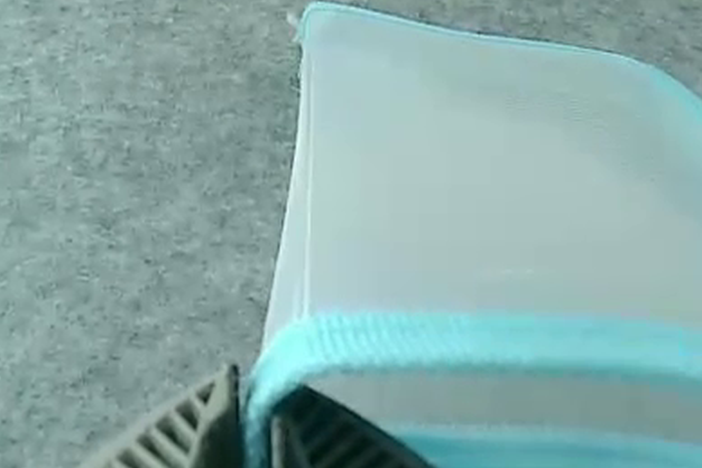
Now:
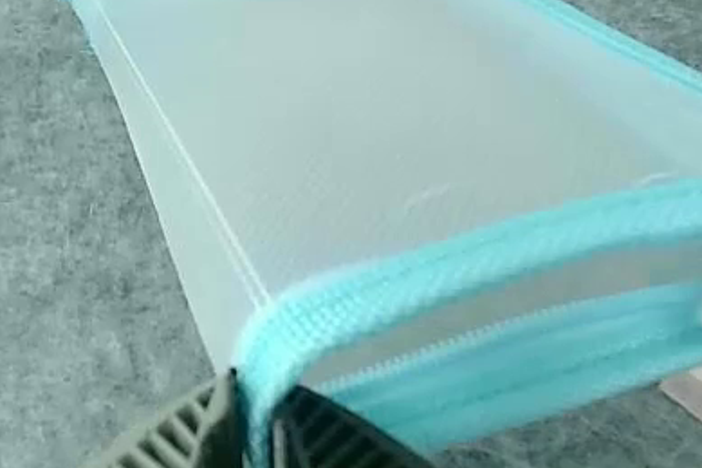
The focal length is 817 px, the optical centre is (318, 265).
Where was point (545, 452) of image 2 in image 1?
out of view
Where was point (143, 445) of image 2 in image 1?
on the gripper
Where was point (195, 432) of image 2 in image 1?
on the gripper
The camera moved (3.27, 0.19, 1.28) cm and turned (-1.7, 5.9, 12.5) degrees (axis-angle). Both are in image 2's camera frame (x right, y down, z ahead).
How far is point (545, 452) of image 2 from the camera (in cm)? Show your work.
Match in image 1: out of view, so can't triangulate
Estimated depth ≈ 17.6 cm
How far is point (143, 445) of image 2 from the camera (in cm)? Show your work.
Match in image 1: it moves with the camera, so can't triangulate
Estimated depth ≈ 11.1 cm
